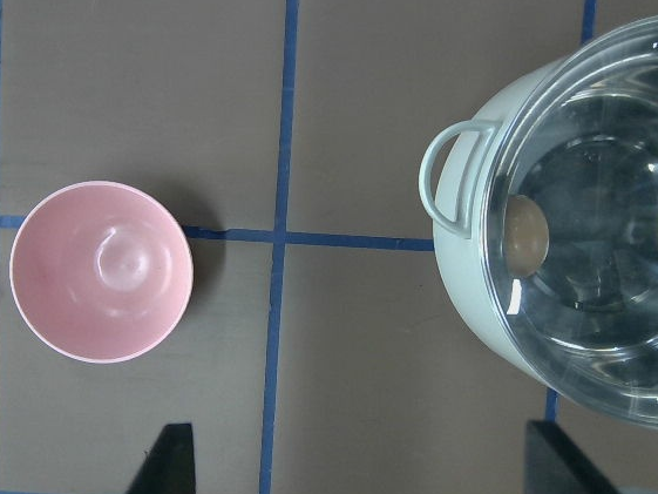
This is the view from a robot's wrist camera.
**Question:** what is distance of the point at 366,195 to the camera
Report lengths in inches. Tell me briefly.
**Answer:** The depth is 17.8 inches.

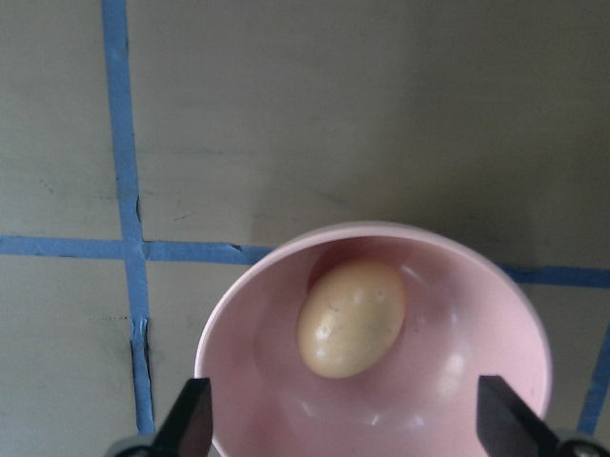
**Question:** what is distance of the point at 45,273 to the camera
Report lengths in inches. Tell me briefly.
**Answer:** The depth is 8.7 inches.

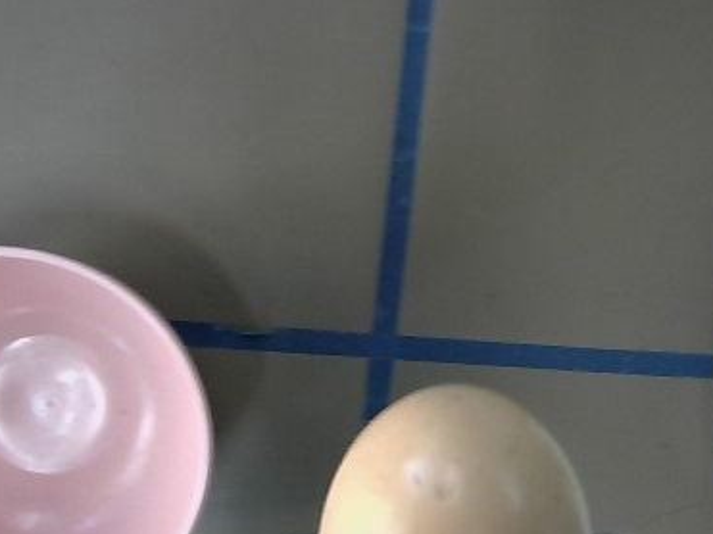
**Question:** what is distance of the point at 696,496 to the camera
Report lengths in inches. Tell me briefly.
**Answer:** The depth is 14.2 inches.

